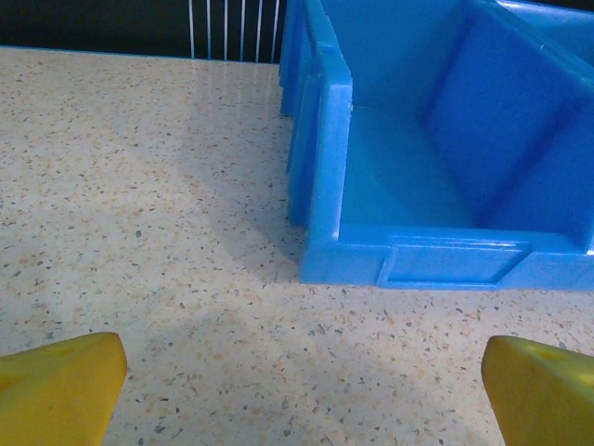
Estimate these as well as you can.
Query: Is the spot at pixel 100,282 or the spot at pixel 256,170 the nearer one?
Result: the spot at pixel 100,282
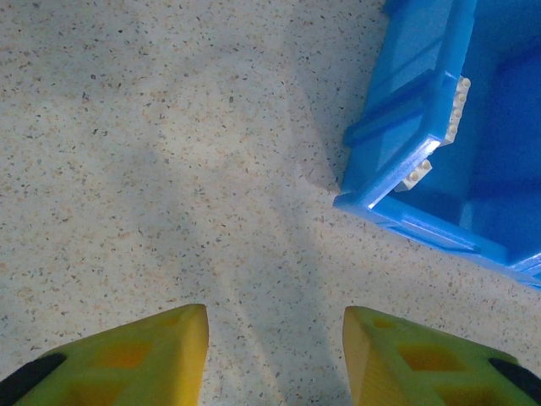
Query: Is the spot at pixel 510,53 or the spot at pixel 218,286 the nearer one?
Result: the spot at pixel 218,286
